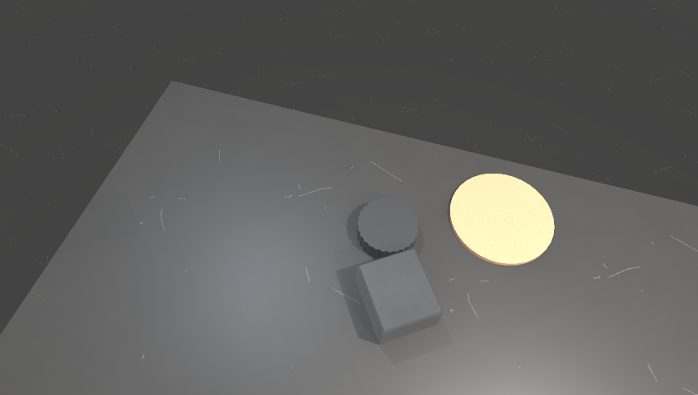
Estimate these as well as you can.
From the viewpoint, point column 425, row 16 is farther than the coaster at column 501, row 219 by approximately 4 feet.
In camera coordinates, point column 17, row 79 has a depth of 4 feet.
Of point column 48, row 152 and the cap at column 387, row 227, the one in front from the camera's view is the cap at column 387, row 227.
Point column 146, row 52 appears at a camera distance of 5 feet.
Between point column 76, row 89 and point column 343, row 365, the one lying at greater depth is point column 76, row 89.
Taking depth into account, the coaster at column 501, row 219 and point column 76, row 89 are 4 feet apart.
